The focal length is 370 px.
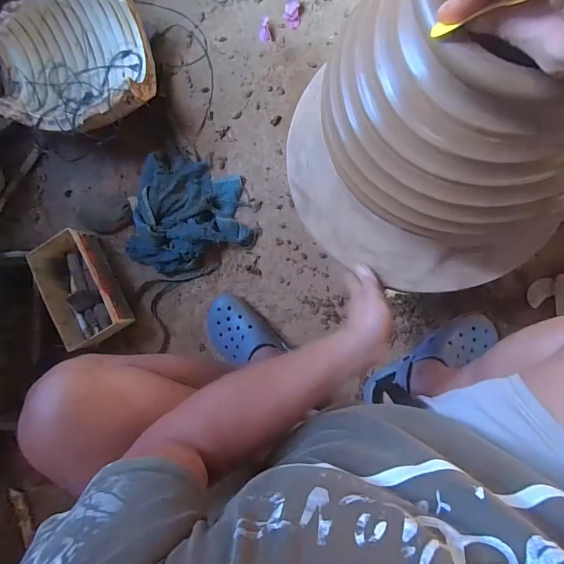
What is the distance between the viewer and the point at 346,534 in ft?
0.744

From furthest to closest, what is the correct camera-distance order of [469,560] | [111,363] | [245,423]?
[111,363] > [245,423] > [469,560]

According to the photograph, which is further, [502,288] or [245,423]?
[502,288]

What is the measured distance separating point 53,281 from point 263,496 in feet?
2.419

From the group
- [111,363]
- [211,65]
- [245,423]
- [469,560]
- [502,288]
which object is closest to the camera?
[469,560]

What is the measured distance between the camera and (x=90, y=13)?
2.574 feet

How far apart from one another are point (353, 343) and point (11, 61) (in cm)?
96.6

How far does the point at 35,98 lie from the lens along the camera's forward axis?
81.2 centimetres

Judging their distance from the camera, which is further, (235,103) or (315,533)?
(235,103)

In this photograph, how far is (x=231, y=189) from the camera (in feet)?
2.679

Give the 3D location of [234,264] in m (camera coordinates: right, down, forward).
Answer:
(-0.108, -0.043, 0.841)

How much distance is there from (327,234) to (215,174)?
1.331ft

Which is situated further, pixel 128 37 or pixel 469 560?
pixel 128 37

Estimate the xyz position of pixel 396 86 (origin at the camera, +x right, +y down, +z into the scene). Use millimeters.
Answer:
(91, -158, 292)

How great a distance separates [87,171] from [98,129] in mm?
187

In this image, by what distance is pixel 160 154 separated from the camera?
836 millimetres

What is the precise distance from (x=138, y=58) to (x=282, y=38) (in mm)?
332

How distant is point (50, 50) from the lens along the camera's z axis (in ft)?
2.677

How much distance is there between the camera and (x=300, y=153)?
1.811ft

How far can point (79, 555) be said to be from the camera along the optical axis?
228mm

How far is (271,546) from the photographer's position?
219 millimetres

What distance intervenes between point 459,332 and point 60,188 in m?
0.944

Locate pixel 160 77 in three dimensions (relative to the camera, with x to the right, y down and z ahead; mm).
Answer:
(-290, -490, 854)
